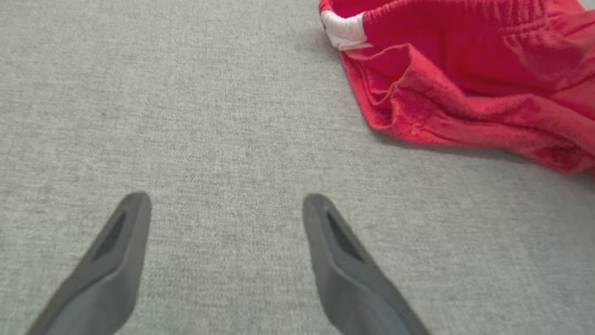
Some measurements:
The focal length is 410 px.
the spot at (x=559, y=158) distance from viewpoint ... 201 mm
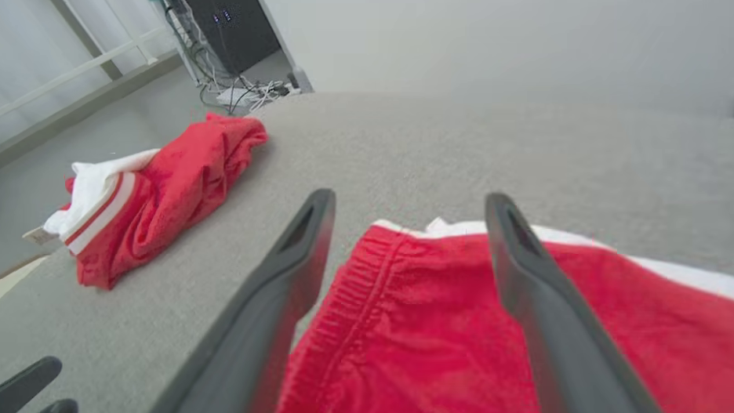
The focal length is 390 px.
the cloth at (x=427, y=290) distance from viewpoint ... 152 mm
